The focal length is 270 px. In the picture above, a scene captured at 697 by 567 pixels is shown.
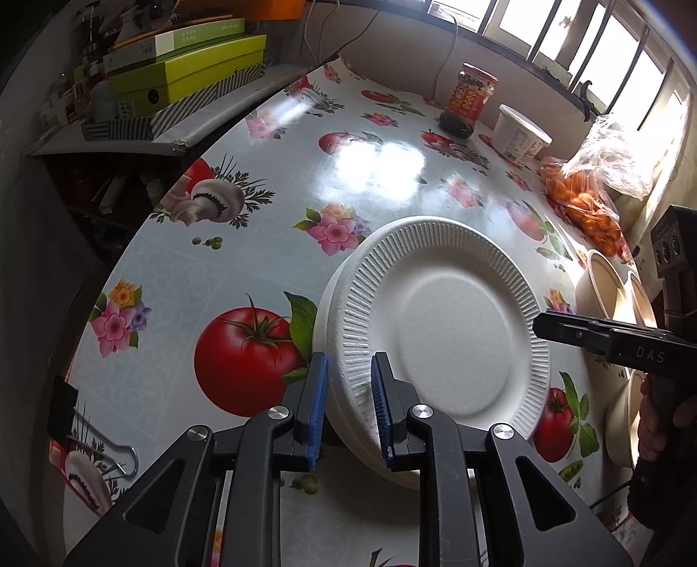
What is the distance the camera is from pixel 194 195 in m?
0.196

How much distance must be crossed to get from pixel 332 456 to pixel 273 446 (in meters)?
0.079

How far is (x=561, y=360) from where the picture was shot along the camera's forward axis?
18.9 centimetres

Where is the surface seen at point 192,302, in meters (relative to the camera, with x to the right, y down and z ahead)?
(-0.102, 0.006, 0.156)

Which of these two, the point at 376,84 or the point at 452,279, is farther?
the point at 376,84

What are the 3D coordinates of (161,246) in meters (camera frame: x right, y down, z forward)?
(-0.142, -0.036, 0.169)

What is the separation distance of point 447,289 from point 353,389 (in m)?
0.089

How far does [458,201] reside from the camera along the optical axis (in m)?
0.265

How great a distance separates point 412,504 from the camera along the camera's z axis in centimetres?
11.8

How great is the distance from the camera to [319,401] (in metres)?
0.086

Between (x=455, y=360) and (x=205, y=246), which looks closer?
(x=455, y=360)

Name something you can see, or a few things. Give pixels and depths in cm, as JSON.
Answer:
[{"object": "table", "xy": [270, 209], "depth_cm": 20.7}, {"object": "white tub", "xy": [520, 131], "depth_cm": 33.4}, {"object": "white foam plate", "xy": [439, 319], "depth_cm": 15.4}, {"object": "red label", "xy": [468, 100], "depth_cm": 32.0}]

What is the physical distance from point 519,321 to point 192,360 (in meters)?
0.224

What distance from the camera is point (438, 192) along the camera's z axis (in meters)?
0.266

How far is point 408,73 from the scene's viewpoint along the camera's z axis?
472mm

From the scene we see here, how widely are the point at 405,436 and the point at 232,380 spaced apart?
10.8 cm

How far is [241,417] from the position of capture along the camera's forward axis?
0.130 m

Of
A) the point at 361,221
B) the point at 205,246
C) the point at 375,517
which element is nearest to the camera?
the point at 375,517
